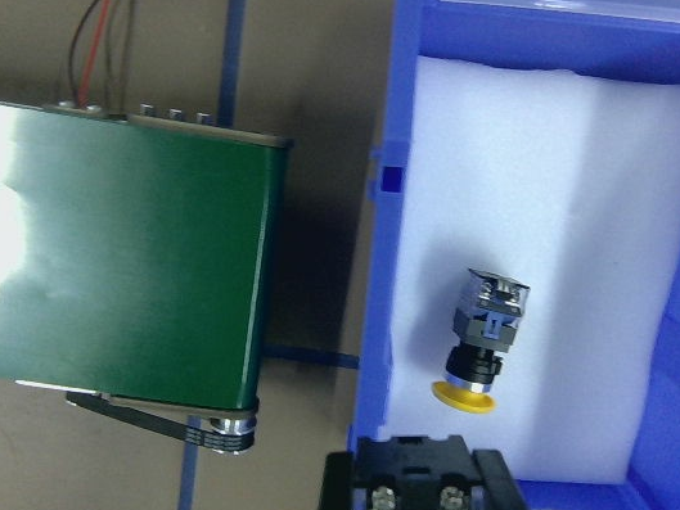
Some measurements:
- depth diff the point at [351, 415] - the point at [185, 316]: 8.3 cm
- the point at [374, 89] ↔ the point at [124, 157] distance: 14.9 cm
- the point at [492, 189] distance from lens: 34.2 cm
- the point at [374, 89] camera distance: 36.0 cm
